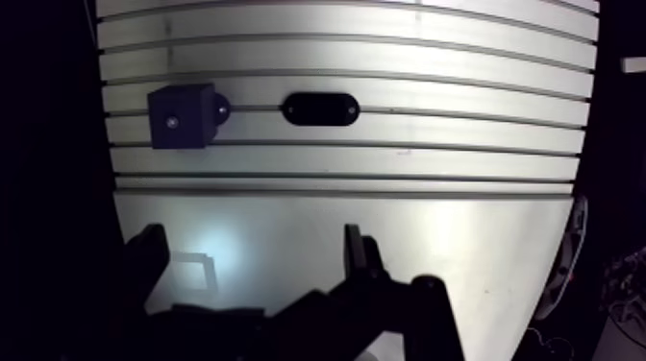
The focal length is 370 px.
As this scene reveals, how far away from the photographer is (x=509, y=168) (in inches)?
21.21

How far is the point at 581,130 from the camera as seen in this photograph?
0.51 m

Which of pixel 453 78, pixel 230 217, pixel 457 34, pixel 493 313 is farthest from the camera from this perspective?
pixel 493 313

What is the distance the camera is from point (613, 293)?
1701mm

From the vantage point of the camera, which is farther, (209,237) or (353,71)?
(209,237)

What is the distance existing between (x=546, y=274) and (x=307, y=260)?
0.47 m

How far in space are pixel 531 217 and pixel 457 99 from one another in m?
0.25

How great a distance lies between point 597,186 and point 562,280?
1.40 m

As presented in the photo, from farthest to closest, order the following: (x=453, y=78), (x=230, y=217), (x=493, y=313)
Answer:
(x=493, y=313), (x=230, y=217), (x=453, y=78)

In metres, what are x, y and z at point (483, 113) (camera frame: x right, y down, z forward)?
(0.246, -0.116, 0.507)

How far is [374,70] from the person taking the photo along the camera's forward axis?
0.48 m

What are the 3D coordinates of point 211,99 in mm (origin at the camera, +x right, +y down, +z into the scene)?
(-143, -121, 465)

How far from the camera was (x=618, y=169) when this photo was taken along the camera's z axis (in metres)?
1.52

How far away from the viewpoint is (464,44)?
468mm

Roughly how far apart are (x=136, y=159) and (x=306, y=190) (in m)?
0.27

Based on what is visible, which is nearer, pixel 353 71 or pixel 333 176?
pixel 353 71

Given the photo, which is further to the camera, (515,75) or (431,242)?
(431,242)

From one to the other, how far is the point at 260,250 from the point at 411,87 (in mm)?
339

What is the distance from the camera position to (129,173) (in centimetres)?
54.0

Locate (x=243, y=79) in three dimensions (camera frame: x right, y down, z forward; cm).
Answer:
(-10.4, -15.3, 48.4)

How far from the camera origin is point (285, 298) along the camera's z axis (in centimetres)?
62.0

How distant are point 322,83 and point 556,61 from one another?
37.8 cm

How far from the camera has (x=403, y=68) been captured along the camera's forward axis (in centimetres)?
47.9
